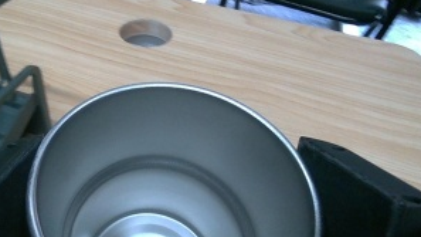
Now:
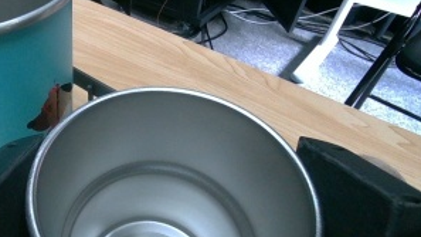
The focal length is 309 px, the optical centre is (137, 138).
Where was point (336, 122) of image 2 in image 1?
[125, 2]
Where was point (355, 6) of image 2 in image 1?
out of view
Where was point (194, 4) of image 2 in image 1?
out of view
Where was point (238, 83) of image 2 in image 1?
out of view
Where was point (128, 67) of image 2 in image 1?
out of view
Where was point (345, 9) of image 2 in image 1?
out of view
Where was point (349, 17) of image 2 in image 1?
out of view
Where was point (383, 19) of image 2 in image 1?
out of view
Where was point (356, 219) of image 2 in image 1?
on the gripper
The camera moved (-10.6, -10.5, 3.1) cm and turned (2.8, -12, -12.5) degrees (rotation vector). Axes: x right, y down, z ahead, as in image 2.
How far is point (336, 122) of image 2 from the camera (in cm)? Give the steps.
In image 1: (125, 2)
Lens distortion: small
With the camera's turn undone = (125, 2) rotated by (-2.8, 12, 12.5) degrees = (218, 24)
Shift in x = 218 - 336 = -118 px
Pixels from centre = 218 - 137 = 81 px
Depth = (focal length * move right - pixels from centre * move ahead) / shift = (309 * (-10.6) - 81 * 3.1) / (-118) = (-3275.4 - 251.1) / (-118) = -3526.5 / (-118) = 29.9 cm
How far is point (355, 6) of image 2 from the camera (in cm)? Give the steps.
In image 1: out of view, so can't triangulate
Depth by eye ~ 158.2 cm
